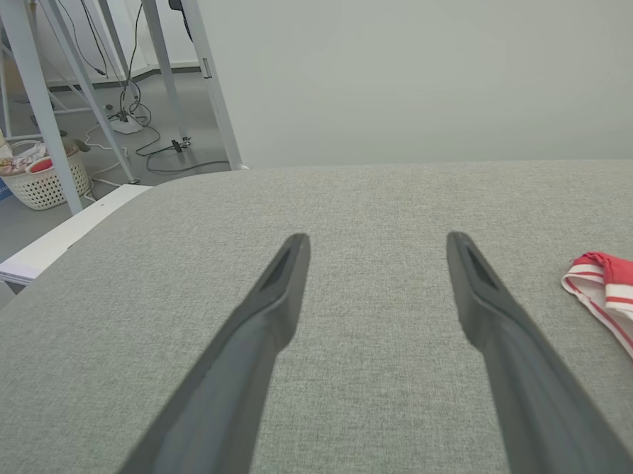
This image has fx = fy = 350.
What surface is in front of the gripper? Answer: It is a flat surface covered in plain grey fabric.
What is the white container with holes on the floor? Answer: It is a plastic basket with some items in it.
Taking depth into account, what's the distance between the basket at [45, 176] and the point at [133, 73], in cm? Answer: 183.8 cm
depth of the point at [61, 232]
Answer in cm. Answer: 79.4 cm
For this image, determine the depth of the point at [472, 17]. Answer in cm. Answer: 48.4 cm
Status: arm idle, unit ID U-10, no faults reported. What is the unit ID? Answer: U-10
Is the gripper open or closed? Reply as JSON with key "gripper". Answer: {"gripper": "open"}
